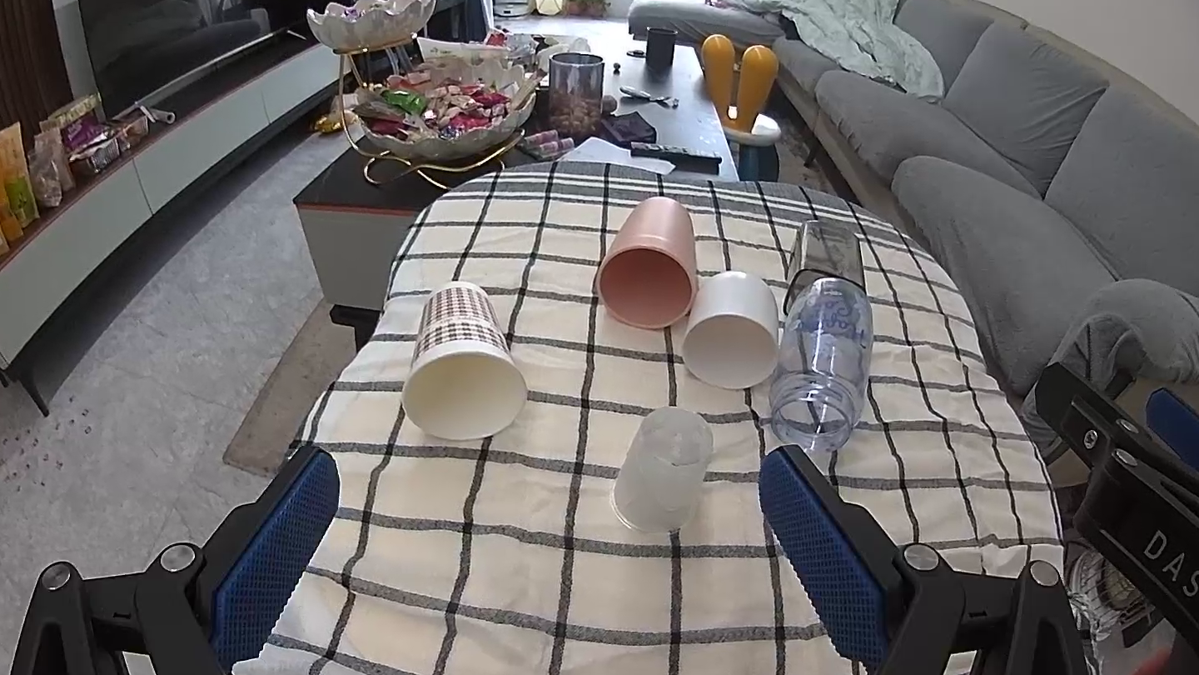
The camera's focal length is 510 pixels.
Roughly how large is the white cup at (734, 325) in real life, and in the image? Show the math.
True span ≈ 8.3 cm
Opposite edges: (722, 387), (745, 272)
Span in the image = √((745 - 722)² + (387 - 272)²) = 117 px
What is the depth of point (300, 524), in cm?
8.4
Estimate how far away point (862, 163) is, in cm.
125.3
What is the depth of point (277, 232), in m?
1.391
